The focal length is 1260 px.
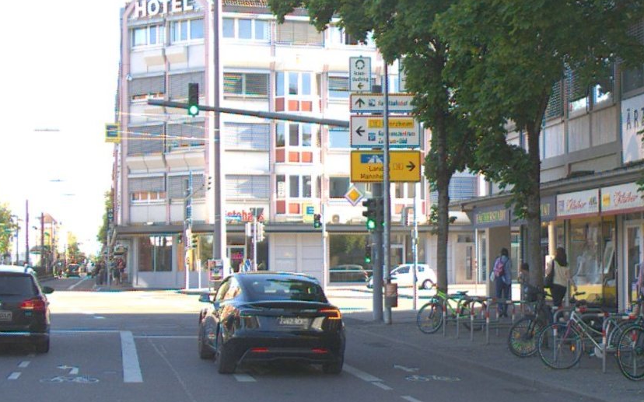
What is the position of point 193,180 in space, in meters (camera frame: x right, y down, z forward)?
(-7.73, -1.21, 76.94)

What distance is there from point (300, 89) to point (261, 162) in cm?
500

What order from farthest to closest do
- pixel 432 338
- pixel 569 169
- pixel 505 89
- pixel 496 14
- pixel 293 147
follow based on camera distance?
pixel 293 147 > pixel 569 169 > pixel 432 338 > pixel 505 89 > pixel 496 14

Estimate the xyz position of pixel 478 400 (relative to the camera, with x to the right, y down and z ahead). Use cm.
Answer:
(186, 227, 1484)

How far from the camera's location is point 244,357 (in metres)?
17.2

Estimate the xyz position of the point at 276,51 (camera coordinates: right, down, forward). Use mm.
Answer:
(-2767, -8719, 77778)

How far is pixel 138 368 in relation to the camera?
63.1 ft

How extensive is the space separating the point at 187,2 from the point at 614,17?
63.3m

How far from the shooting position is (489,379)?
1773cm

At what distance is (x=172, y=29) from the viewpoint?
259 ft

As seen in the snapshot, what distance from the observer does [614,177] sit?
25172 millimetres

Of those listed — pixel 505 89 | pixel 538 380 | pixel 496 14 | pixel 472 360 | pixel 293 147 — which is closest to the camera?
pixel 496 14

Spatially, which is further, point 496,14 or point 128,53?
point 128,53

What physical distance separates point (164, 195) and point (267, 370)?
196 ft

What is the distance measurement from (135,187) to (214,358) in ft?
196

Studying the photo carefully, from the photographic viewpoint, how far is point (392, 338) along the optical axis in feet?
85.5

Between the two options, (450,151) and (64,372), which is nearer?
(64,372)

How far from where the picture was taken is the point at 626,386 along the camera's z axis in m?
15.8

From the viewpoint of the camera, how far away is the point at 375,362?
2086 cm

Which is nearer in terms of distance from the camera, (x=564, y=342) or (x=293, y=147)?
(x=564, y=342)

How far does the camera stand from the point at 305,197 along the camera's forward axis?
255 feet

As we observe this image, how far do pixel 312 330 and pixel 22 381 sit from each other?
154 inches

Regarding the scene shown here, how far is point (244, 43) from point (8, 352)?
56.3 metres
